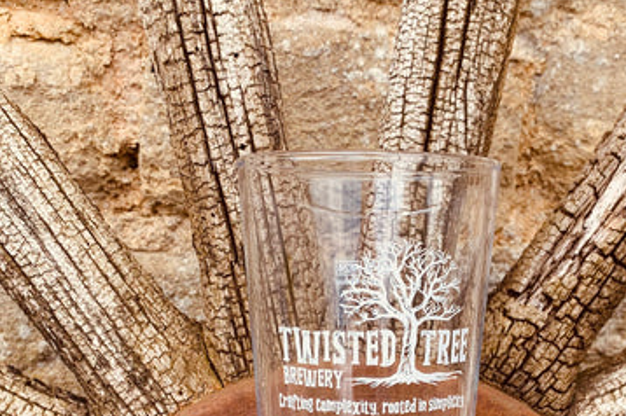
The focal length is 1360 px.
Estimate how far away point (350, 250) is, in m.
0.43
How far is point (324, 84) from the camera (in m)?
0.66
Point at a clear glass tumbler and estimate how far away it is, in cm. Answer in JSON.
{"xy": [366, 376], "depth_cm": 43.9}
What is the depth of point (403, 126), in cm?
52.0
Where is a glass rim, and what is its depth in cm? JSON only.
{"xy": [366, 163], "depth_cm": 43.0}
